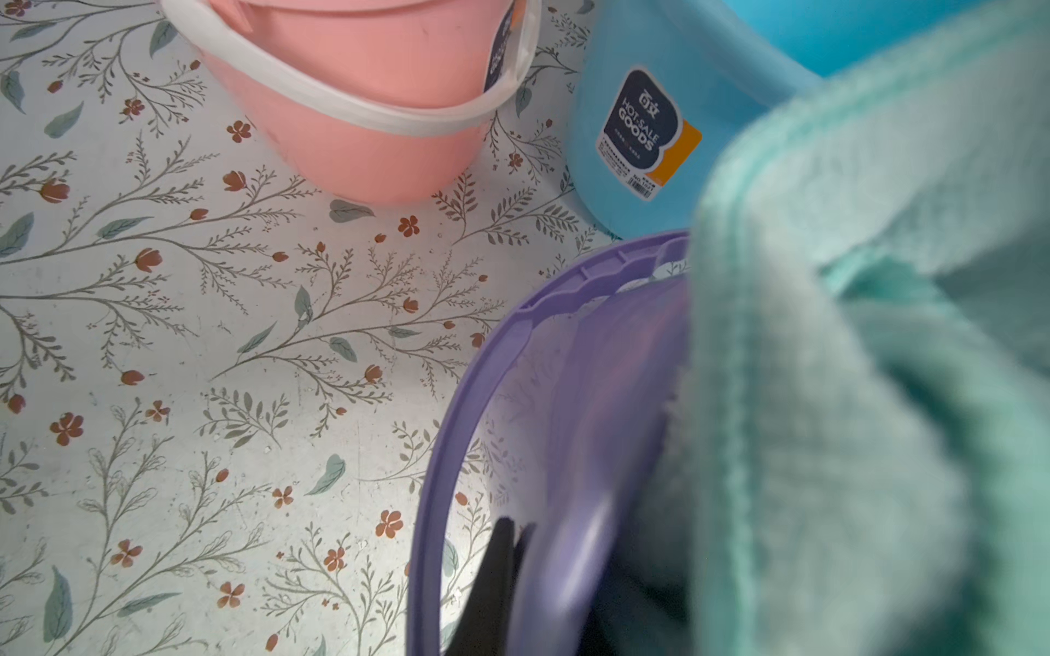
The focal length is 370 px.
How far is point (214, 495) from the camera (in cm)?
22.7
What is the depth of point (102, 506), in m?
0.216
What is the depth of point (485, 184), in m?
0.308
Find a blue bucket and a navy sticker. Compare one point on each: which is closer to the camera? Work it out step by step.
Blue bucket: pixel (690, 66), depth ≈ 16.3 cm
Navy sticker: pixel (643, 117), depth ≈ 20.2 cm
Depths: 16.3 < 20.2
Closer: blue bucket
